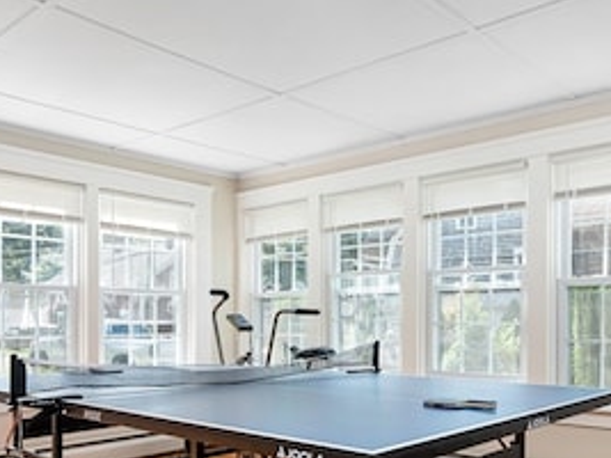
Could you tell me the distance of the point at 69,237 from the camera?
17.6ft

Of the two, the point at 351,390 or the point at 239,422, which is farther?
the point at 351,390

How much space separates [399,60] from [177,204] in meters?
2.97

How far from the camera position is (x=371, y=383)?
10.3ft

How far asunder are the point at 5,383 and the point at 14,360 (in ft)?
2.10

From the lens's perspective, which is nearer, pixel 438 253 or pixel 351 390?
pixel 351 390

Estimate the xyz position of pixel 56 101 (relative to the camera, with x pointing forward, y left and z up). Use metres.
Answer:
(4.50, 1.55, 0.77)

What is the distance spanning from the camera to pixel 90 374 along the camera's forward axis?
10.7ft

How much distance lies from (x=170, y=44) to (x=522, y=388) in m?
2.47

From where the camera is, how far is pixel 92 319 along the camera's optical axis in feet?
17.3

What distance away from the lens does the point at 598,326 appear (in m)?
3.88

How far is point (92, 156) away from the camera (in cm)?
549

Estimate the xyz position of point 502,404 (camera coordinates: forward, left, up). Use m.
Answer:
(2.22, -0.73, -0.65)

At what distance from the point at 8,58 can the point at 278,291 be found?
2982 mm

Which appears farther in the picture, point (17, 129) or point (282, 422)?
point (17, 129)

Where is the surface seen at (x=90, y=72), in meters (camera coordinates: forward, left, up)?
(3.98, 1.18, 0.85)

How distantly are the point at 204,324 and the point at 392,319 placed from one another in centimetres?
185

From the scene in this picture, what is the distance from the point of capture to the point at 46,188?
206 inches

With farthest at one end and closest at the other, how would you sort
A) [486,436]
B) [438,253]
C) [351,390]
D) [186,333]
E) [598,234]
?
[186,333]
[438,253]
[598,234]
[351,390]
[486,436]

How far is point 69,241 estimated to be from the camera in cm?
535

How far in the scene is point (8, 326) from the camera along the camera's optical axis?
495cm

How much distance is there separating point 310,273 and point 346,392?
9.63ft

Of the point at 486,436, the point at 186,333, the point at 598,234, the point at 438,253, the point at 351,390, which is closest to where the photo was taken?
the point at 486,436
